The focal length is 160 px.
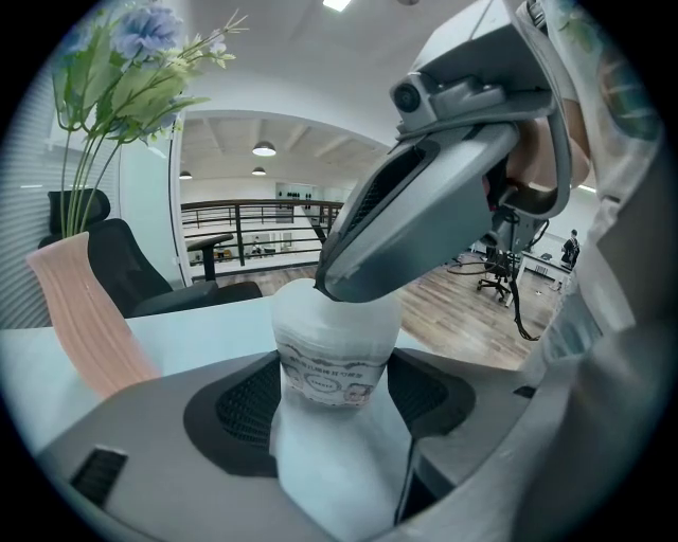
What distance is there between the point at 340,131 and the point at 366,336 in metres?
2.994

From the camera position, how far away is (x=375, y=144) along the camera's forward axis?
7.932 ft

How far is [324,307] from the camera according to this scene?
0.080m

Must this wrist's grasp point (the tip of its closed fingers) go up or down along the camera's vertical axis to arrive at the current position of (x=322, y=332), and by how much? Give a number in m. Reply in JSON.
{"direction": "up", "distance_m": 0.026}

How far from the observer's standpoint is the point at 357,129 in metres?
2.060

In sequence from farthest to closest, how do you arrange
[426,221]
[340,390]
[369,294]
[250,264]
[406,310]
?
[250,264] > [406,310] > [340,390] > [369,294] > [426,221]

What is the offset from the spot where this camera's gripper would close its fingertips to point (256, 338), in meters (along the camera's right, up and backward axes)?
(-0.094, -0.018, -0.042)

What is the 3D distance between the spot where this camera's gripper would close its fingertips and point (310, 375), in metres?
0.040

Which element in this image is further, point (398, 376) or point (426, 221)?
point (398, 376)

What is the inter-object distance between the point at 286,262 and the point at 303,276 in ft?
1.524

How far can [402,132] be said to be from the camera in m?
0.085

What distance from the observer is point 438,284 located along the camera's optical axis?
7.170ft

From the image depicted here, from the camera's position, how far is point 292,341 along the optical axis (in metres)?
0.072

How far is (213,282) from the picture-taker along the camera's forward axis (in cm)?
33.1

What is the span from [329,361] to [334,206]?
111.94 inches

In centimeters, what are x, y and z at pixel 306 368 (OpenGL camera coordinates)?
(-1.7, -5.2, -7.6)

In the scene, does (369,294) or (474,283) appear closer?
(369,294)

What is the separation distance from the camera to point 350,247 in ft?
0.199

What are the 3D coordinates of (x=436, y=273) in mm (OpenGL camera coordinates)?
(1780, -41, -2616)

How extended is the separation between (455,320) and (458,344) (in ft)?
1.224

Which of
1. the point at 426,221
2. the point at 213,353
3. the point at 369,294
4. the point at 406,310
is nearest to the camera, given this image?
the point at 426,221

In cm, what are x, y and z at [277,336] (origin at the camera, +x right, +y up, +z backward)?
(-3.3, -3.5, -7.9)

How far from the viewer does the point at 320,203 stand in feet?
7.868

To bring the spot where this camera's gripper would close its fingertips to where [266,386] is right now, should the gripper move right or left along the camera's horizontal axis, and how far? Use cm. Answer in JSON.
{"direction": "left", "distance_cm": 4.3}

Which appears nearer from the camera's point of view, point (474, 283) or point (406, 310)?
point (406, 310)

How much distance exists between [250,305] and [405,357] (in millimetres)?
205

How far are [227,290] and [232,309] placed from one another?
28.40 inches
